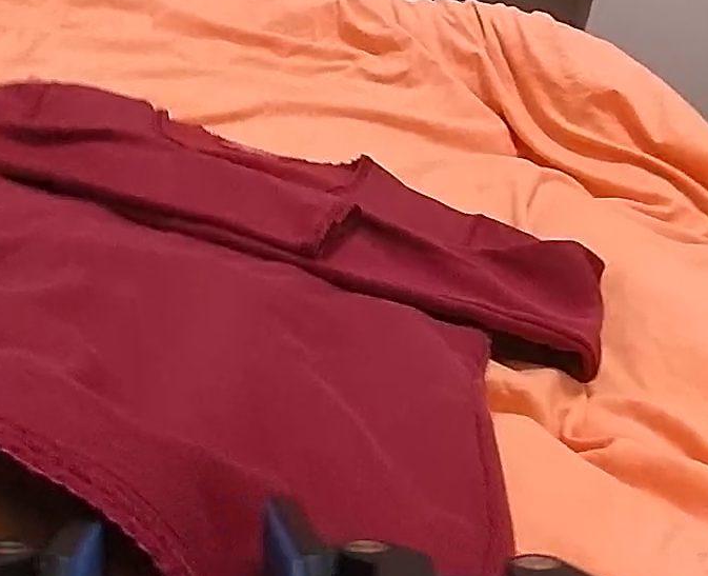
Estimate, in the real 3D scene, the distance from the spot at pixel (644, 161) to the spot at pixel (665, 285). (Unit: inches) 16.1
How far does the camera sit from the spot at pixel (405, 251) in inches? 19.1
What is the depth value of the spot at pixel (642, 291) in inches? 20.8
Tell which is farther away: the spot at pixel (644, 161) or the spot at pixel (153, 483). spot at pixel (644, 161)
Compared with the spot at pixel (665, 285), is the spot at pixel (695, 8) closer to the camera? No
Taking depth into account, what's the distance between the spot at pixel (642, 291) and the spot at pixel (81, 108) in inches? 17.5
